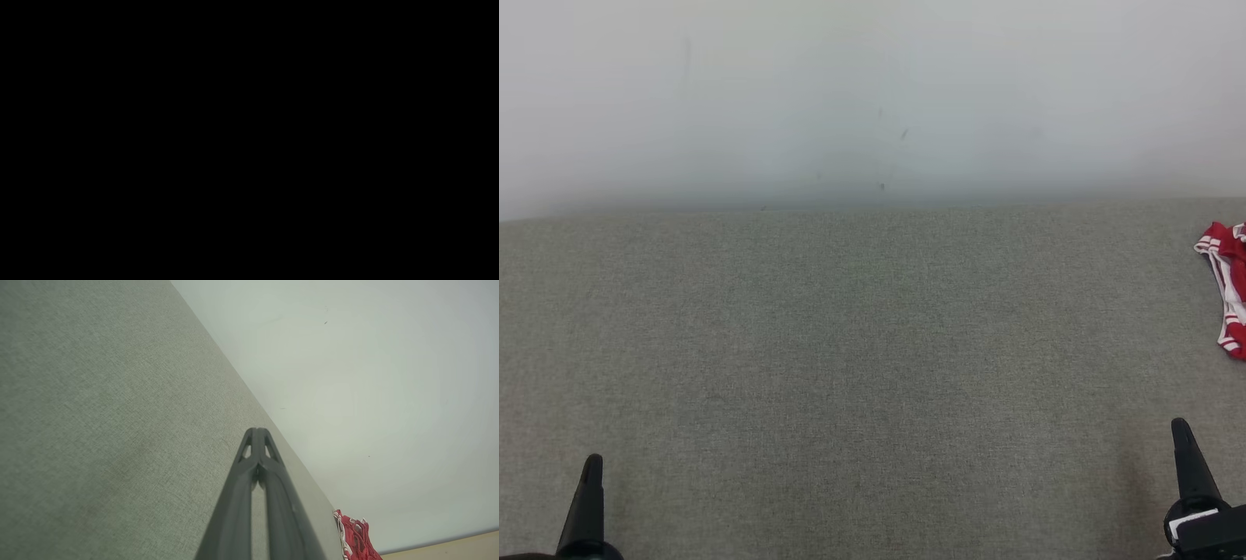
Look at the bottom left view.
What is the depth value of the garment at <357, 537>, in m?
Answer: Around 0.568 metres.
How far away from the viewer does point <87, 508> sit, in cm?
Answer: The camera is 12.1 centimetres from point <87, 508>.
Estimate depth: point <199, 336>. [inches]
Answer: It's roughly 14.1 inches from the lens.
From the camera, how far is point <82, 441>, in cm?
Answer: I'd estimate 13.3 centimetres.
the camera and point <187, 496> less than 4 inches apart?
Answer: No
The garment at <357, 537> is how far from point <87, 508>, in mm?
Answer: My estimate is 688 millimetres.
